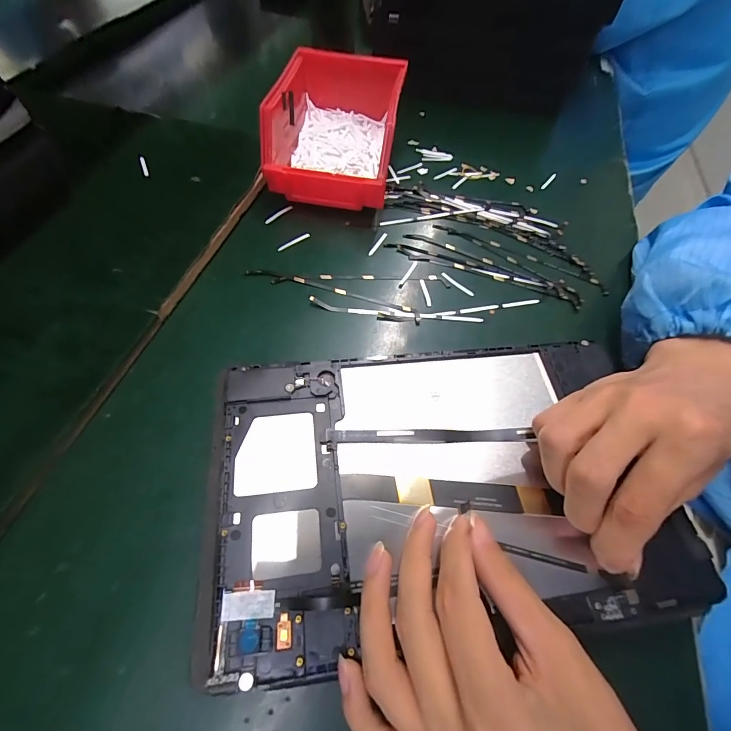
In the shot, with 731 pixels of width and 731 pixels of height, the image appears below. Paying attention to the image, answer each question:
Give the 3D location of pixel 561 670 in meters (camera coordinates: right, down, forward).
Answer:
(0.074, 0.115, 0.136)

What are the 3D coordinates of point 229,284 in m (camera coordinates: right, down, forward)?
(-0.106, -0.063, 0.281)

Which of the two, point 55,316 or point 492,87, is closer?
point 55,316

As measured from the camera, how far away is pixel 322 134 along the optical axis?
348mm

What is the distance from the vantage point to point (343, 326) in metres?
0.267

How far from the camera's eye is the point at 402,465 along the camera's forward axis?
7.69 inches

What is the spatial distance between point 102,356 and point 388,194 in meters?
0.277

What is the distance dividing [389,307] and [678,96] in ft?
2.322

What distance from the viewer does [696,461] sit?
0.480ft

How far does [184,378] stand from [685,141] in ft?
3.052

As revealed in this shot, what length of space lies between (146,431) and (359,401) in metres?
0.129

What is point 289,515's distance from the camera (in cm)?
17.6

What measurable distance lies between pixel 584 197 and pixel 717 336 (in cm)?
22.7

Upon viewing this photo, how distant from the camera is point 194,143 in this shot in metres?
0.358

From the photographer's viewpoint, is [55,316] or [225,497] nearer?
[225,497]

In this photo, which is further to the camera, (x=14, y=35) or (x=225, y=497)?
(x=14, y=35)

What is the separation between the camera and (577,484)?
157mm

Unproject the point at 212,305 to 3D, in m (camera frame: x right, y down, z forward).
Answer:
(-0.115, -0.045, 0.270)

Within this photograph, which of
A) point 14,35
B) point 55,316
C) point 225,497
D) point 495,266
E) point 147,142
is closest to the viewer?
point 225,497

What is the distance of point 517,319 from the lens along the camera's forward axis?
0.281 m

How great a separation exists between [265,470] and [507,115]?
1.655 ft

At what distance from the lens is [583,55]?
414 mm

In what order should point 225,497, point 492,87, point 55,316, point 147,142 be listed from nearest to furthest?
point 225,497 → point 55,316 → point 147,142 → point 492,87
